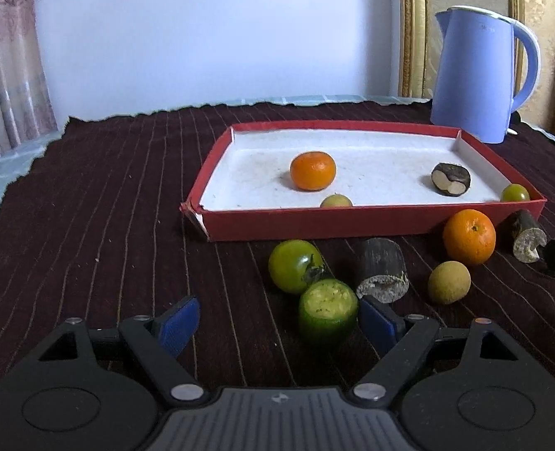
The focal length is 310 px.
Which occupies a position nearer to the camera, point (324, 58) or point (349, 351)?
point (349, 351)

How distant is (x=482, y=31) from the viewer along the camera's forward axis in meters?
0.34

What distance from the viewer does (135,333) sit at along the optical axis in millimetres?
84

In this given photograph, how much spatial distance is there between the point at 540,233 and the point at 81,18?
1252 millimetres

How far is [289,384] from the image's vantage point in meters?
0.14

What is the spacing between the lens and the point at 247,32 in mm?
780

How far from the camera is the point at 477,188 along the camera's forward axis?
0.959 feet

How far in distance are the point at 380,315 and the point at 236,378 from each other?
0.08 m

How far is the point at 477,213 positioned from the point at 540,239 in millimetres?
69

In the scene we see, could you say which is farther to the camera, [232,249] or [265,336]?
[232,249]

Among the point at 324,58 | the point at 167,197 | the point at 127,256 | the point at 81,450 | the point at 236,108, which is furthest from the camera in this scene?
the point at 324,58

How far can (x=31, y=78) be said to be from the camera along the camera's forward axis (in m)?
0.79

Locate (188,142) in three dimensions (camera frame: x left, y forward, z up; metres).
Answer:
(0.130, 0.433, 0.122)

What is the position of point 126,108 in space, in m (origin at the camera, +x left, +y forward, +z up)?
(0.518, 0.922, 0.402)

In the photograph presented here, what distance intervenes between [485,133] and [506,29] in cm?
19.4

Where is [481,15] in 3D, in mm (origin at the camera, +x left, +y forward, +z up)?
(-324, 328, 334)

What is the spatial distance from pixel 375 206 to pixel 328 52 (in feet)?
2.53

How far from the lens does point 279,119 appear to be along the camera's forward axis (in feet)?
1.63

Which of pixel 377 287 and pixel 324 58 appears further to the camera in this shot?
pixel 324 58

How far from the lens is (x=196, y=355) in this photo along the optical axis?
0.16 metres

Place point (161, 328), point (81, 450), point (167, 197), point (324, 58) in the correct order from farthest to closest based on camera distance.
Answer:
point (324, 58), point (167, 197), point (161, 328), point (81, 450)

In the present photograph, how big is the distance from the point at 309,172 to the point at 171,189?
0.481ft

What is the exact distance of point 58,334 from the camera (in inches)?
2.94
